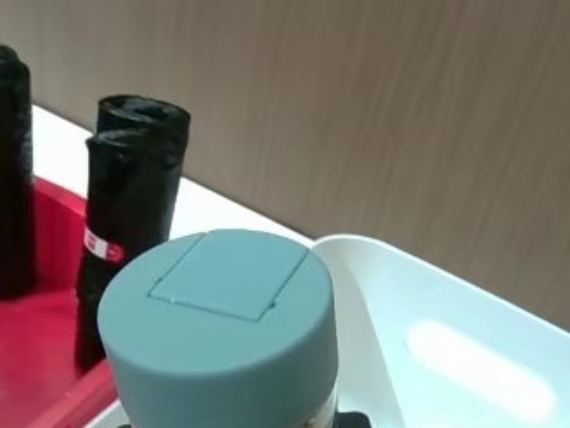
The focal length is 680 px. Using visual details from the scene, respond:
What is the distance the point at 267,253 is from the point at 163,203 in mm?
216

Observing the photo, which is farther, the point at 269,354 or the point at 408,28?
the point at 408,28

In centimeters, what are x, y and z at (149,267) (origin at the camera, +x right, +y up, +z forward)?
(-2.7, -1.1, 13.6)

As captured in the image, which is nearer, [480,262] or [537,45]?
[537,45]

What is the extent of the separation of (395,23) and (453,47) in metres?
0.04

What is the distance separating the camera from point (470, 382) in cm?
36.8

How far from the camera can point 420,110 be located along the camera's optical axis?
0.47 m

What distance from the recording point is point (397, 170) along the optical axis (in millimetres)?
497

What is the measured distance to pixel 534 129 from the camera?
43.7 cm

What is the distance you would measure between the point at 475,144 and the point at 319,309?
36.1 centimetres

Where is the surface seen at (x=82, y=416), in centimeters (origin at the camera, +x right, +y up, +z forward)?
(-9.5, -9.5, 30.9)

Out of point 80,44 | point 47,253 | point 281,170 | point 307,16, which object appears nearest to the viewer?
point 47,253

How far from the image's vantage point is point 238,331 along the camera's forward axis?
0.12 m

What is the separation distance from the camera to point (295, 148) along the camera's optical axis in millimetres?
532

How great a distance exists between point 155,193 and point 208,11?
9.01 inches

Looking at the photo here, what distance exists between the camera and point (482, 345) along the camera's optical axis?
0.36 metres

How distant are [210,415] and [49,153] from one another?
52.7 cm

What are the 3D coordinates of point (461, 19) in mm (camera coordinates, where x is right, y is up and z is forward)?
(107, 118, 429)

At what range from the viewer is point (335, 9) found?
467mm

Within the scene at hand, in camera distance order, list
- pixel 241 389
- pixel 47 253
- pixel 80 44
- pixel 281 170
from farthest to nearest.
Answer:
pixel 80 44
pixel 281 170
pixel 47 253
pixel 241 389

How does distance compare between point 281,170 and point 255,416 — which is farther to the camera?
point 281,170

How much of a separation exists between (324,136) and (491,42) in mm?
137

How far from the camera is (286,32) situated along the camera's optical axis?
492 mm
